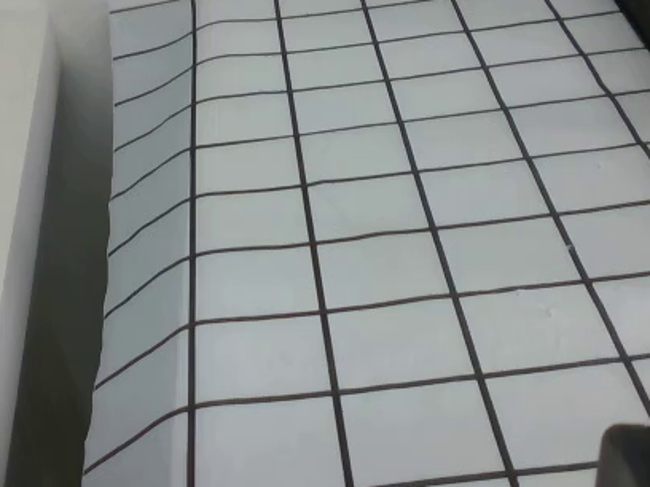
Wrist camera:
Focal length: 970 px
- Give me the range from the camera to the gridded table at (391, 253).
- Looks like 15.9 inches.
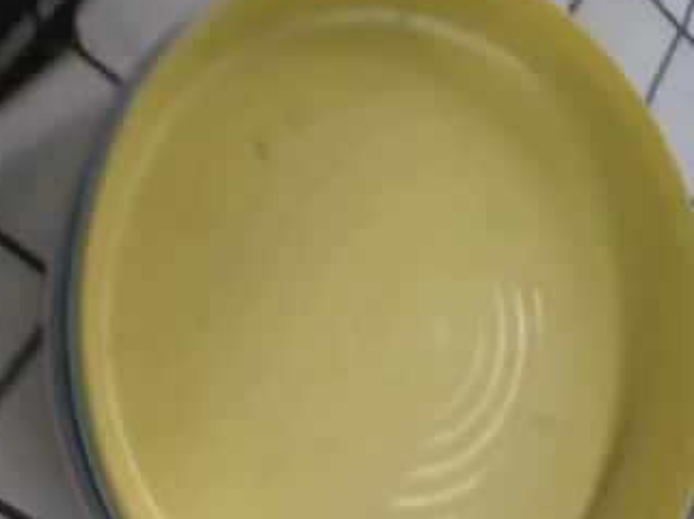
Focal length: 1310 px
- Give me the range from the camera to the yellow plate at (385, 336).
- Looks like 13.6 inches.
